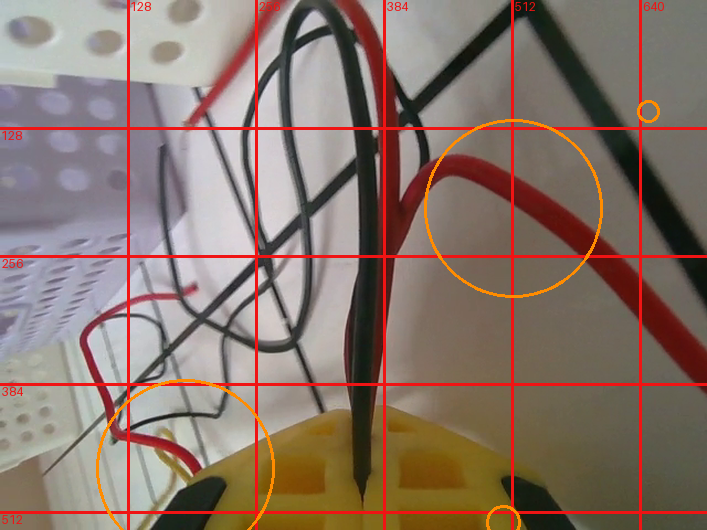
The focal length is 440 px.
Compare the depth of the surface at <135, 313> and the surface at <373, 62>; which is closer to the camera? The surface at <373, 62>.
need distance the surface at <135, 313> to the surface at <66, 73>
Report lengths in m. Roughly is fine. 0.15 m.
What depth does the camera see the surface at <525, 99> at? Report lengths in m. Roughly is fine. 0.08 m.
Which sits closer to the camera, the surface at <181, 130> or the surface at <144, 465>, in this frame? The surface at <181, 130>.
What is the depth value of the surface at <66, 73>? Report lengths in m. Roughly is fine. 0.11 m.
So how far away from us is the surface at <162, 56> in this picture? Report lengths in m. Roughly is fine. 0.12 m.
